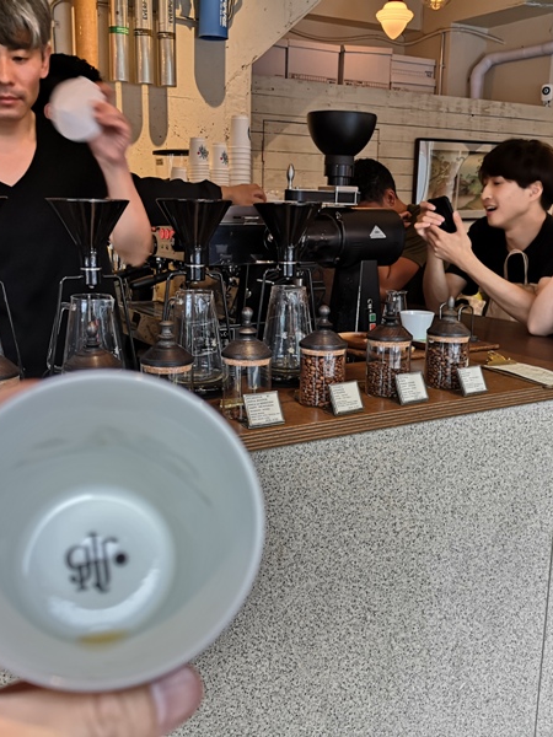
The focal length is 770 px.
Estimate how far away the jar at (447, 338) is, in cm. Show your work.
Edge pixels: (452, 298), (443, 389)
True size ≈ 16.8 cm
Size in pixels = √((452 − 443)² + (389 − 298)²) = 91 px
Depth = focal length × true size / size in pixels = 770 × 16.8 / 91 = 142.2 cm
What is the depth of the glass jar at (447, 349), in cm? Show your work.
Edge pixels: (450, 297), (445, 390)
True size ≈ 16.9 cm
Size in pixels = √((450 − 445)² + (390 − 297)²) = 93 px
Depth = focal length × true size / size in pixels = 770 × 16.9 / 93 = 139.9 cm
